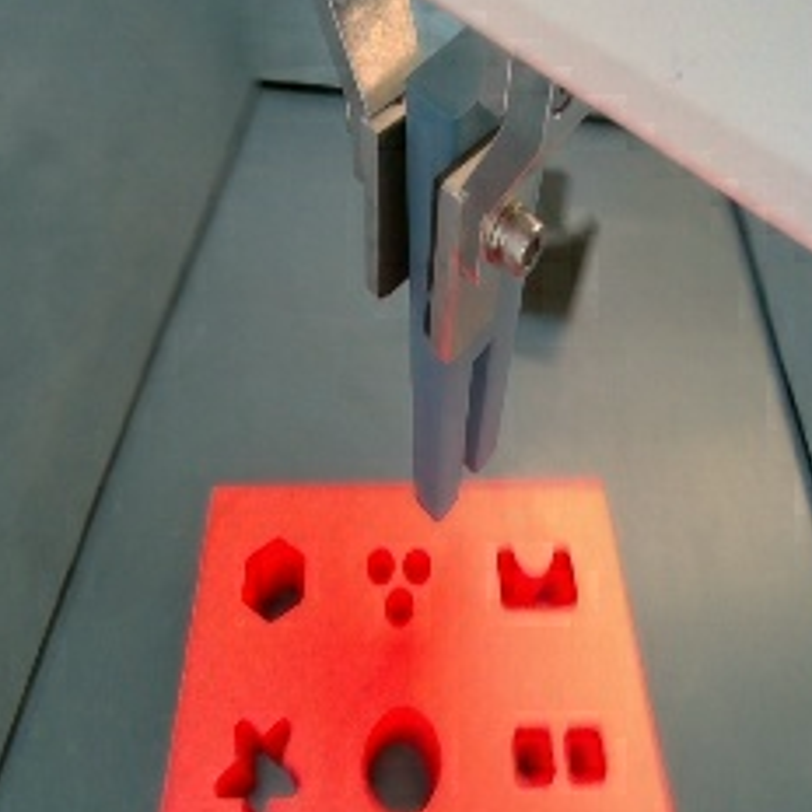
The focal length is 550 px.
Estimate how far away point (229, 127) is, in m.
0.545
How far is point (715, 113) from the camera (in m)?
0.060
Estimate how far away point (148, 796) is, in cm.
28.9
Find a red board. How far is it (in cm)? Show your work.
Location: (334, 628)
Edge pixels: (187, 666), (638, 666)
Span in the image = 638 - 187 = 451 px
Real span: about 22.7 cm
Distance from the camera = focal length * real span / span in the image = 550 * 22.7 / 451 = 27.7 cm
